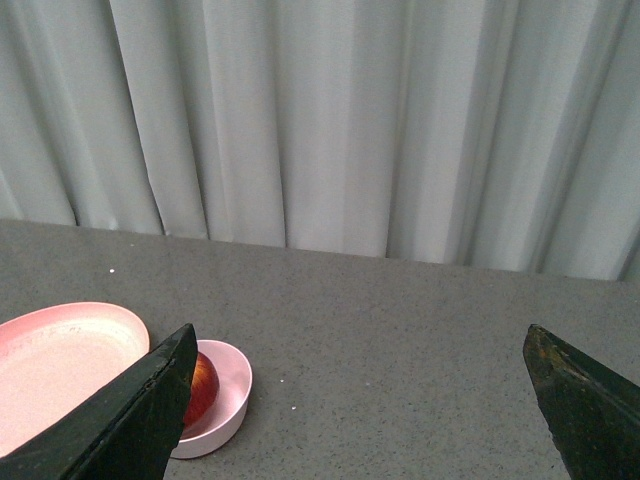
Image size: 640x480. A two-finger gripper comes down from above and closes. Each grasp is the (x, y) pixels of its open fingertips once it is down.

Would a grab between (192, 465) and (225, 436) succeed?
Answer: No

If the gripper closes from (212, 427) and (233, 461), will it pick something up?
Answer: Yes

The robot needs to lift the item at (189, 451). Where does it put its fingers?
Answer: [[176, 466], [263, 413]]

